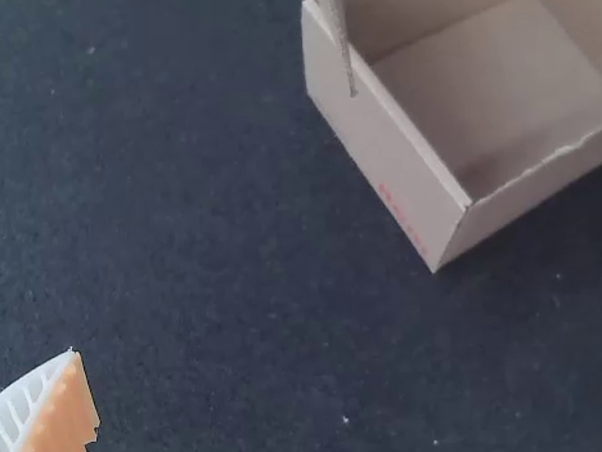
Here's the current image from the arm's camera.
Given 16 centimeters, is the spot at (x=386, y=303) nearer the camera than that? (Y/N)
N
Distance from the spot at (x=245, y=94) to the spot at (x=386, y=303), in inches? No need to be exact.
About 6 inches.
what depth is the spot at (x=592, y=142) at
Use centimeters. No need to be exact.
Roughly 31 centimeters.
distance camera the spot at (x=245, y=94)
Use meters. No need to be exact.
Looks like 0.40 meters.
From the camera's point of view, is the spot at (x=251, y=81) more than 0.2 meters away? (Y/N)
Y
